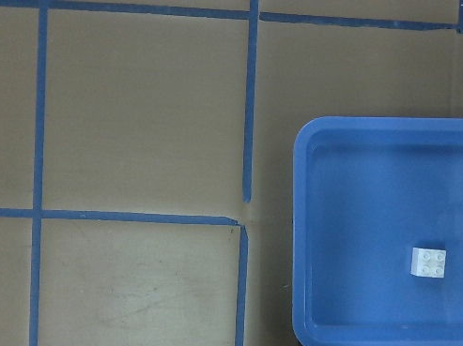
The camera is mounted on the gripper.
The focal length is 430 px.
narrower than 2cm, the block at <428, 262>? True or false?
False.
